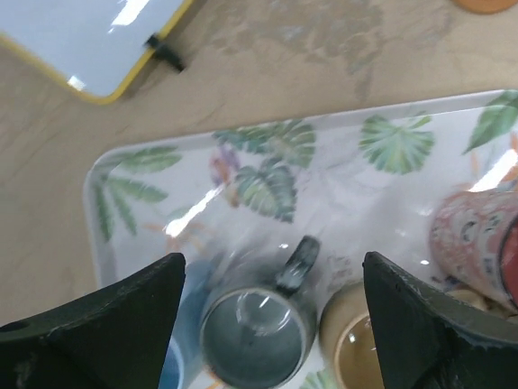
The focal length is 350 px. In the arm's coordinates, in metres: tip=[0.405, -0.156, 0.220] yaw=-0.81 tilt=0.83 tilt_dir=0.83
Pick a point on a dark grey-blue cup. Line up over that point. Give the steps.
Dark grey-blue cup: pixel (259, 319)
Spot straight below the gripper: (295, 226)
Offset right in the picture ≈ -0.035 m
Offset up in the picture ≈ -0.090 m
Picture right, in the arm's axes = (cos(yaw), sin(yaw)) = (cos(-0.81), sin(-0.81)) = (0.689, -0.724)
Picture up, in the arm's axes = (-sin(yaw), cos(yaw)) = (0.724, 0.689)
Move = offset right × picture right + offset up × picture up = -0.035 × (0.689, -0.724) + (-0.090) × (0.724, 0.689) = (-0.089, -0.037) m
Goal = tip + move = (0.405, -0.156) + (-0.089, -0.037) = (0.316, -0.193) m
Distance to move = √((-0.089)² + (-0.037)²) = 0.096 m
Lined up already (within 0.02 m)? 0.096 ≥ 0.02, so no
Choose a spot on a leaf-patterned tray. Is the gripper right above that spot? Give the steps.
Leaf-patterned tray: pixel (358, 180)
Spot straight below the gripper: (295, 226)
Offset right in the picture ≈ 0.061 m
Offset up in the picture ≈ 0.045 m
Picture right, in the arm's axes = (cos(yaw), sin(yaw)) = (cos(-0.81), sin(-0.81)) = (0.689, -0.724)
Picture up, in the arm's axes = (-sin(yaw), cos(yaw)) = (0.724, 0.689)
Move = offset right × picture right + offset up × picture up = 0.061 × (0.689, -0.724) + 0.045 × (0.724, 0.689) = (0.075, -0.013) m
Goal = tip + move = (0.405, -0.156) + (0.075, -0.013) = (0.480, -0.169) m
Distance to move = √(0.075² + (-0.013)²) = 0.076 m
Lined up (within 0.02 m)? 0.076 ≥ 0.02, so no
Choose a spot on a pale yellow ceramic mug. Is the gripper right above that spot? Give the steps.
Pale yellow ceramic mug: pixel (347, 338)
Spot straight below the gripper: (295, 226)
Offset right in the picture ≈ 0.043 m
Offset up in the picture ≈ -0.077 m
Picture right, in the arm's axes = (cos(yaw), sin(yaw)) = (cos(-0.81), sin(-0.81)) = (0.689, -0.724)
Picture up, in the arm's axes = (-sin(yaw), cos(yaw)) = (0.724, 0.689)
Move = offset right × picture right + offset up × picture up = 0.043 × (0.689, -0.724) + (-0.077) × (0.724, 0.689) = (-0.026, -0.084) m
Goal = tip + move = (0.405, -0.156) + (-0.026, -0.084) = (0.379, -0.240) m
Distance to move = √((-0.026)² + (-0.084)²) = 0.088 m
Lined up (within 0.02 m)? 0.088 ≥ 0.02, so no
